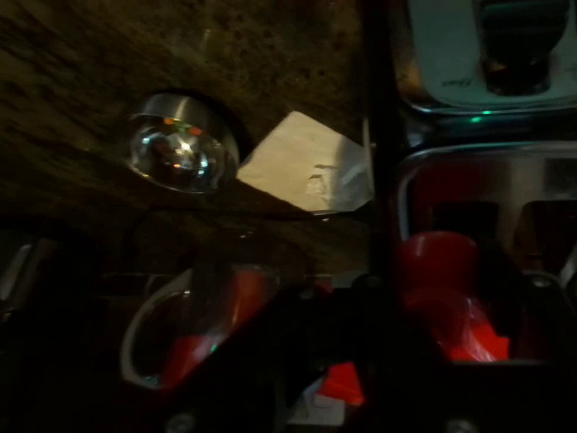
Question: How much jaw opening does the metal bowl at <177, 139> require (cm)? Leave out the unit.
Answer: 10.9

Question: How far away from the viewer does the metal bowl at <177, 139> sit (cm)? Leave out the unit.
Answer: 43.3

